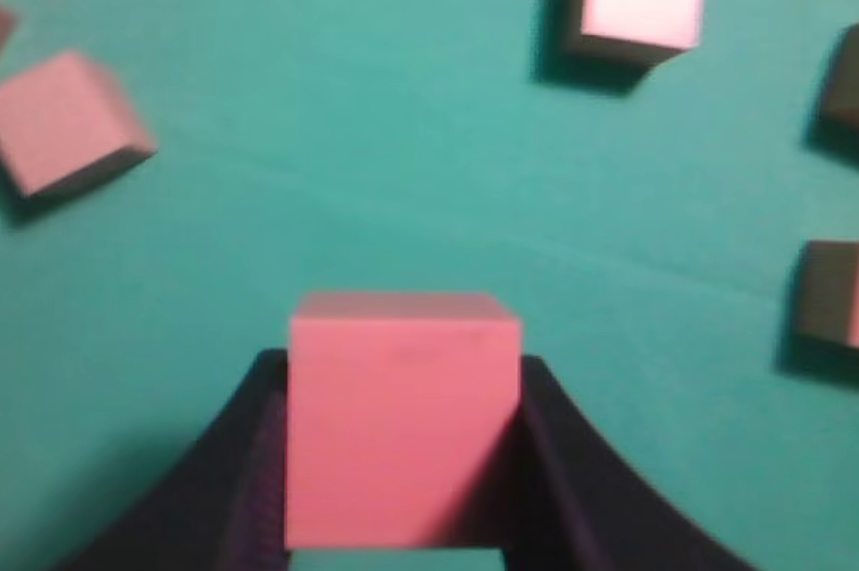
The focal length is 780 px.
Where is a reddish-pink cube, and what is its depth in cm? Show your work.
Pixel: (403, 417)
Edge pixels: (286, 421), (513, 421)
Span in pixels = 513 − 286 = 227 px
Physical span ≈ 2.9 cm
Depth = focal length × physical span / span in pixels = 780 × 2.9 / 227 = 10.0 cm
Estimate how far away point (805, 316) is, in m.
0.24
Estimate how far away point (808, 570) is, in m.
0.24
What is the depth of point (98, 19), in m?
0.23
